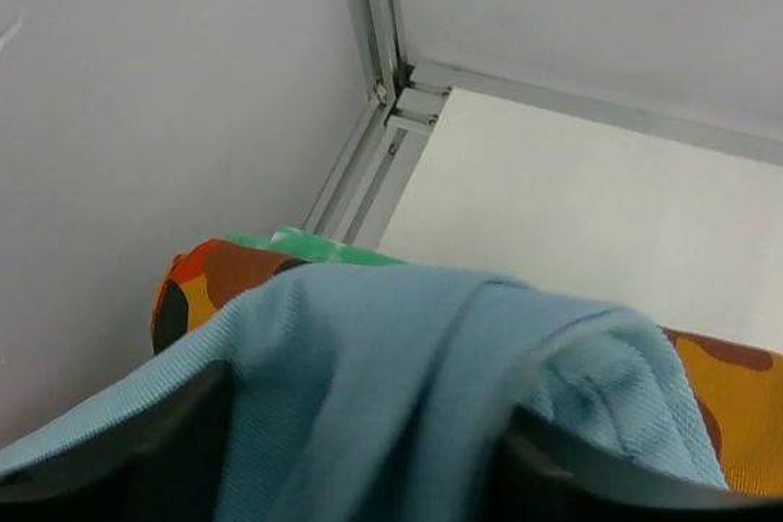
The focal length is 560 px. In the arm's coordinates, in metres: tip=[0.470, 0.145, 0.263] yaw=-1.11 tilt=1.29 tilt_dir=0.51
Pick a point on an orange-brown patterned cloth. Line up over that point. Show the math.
Orange-brown patterned cloth: at (736, 380)
Going straight down, the gripper lands at: (334, 373)
Offset right in the image: about 0.118 m
Offset up in the image: about 0.006 m
Image right, in the arm's axes = (cos(yaw), sin(yaw)) = (cos(-1.11), sin(-1.11)) = (0.445, -0.896)
Image up, in the arm's axes = (-sin(yaw), cos(yaw)) = (0.896, 0.445)
Move = offset right * image right + offset up * image up = 0.118 * (0.445, -0.896) + 0.006 * (0.896, 0.445) = (0.058, -0.103) m
Target = tip + move = (0.470, 0.145) + (0.058, -0.103) = (0.528, 0.042) m
Distance to move = sqrt(0.058^2 + (-0.103)^2) = 0.118 m
Lined up to begin with (within 0.02 m)? 0.118 >= 0.02, so no
